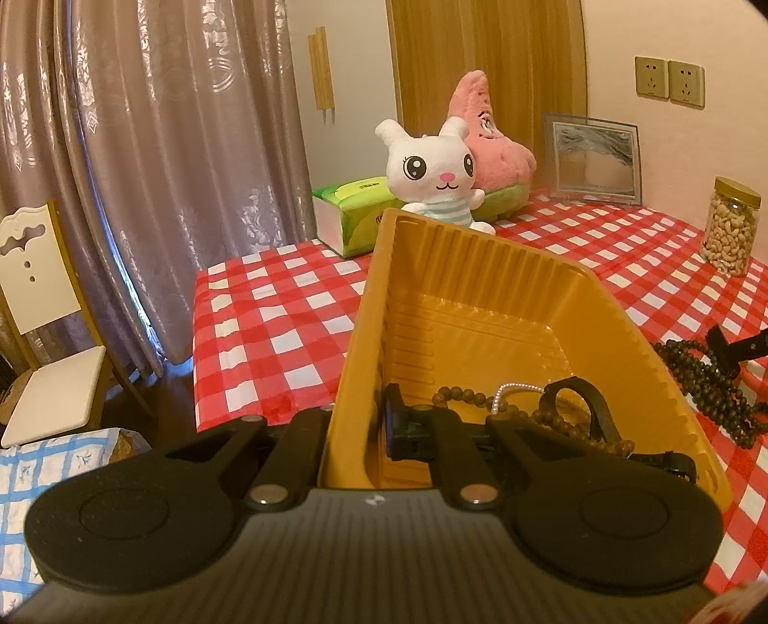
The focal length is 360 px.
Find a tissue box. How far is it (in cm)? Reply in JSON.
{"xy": [348, 211], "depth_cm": 43.6}
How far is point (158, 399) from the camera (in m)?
1.265
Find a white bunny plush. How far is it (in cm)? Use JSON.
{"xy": [430, 172], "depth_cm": 39.6}
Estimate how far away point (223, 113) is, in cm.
105.8
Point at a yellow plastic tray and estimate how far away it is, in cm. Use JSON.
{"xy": [460, 306], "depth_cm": 31.3}
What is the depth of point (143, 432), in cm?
110.5
